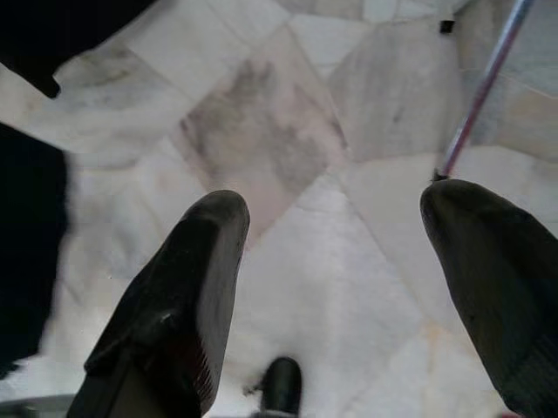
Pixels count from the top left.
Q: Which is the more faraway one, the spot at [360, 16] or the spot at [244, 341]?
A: The spot at [360, 16], I'd say.
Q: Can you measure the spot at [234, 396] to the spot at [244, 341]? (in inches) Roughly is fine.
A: Somewhere around 4 inches.
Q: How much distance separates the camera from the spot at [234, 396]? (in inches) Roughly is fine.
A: The spot at [234, 396] sits about 25 inches away.
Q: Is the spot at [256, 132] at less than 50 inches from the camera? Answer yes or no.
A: yes
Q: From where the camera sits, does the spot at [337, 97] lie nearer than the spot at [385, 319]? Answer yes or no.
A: no
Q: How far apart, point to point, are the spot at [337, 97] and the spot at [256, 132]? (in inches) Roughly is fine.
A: Looks like 7 inches.
